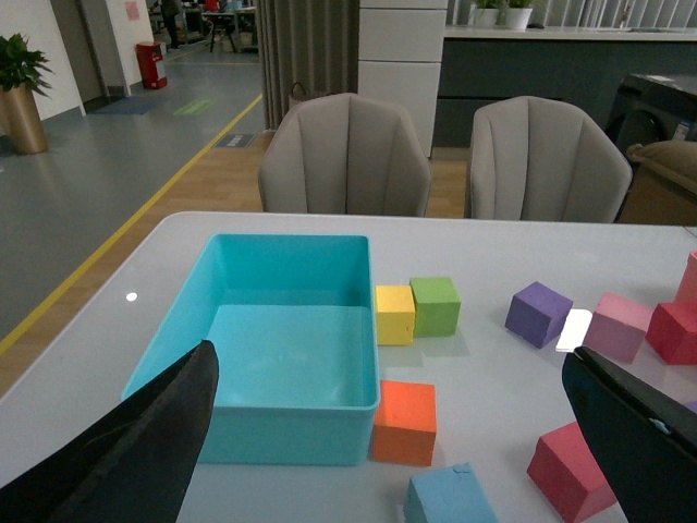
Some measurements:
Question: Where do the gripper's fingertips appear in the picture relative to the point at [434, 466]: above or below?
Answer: Above.

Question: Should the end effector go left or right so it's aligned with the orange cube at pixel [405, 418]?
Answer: Right.

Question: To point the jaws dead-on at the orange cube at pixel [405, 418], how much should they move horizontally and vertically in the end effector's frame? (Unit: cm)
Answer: 4.9 cm to the right and 27.5 cm down.

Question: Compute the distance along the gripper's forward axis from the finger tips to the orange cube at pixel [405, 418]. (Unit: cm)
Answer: 22.0 cm.

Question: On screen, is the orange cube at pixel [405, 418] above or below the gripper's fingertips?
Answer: Below.

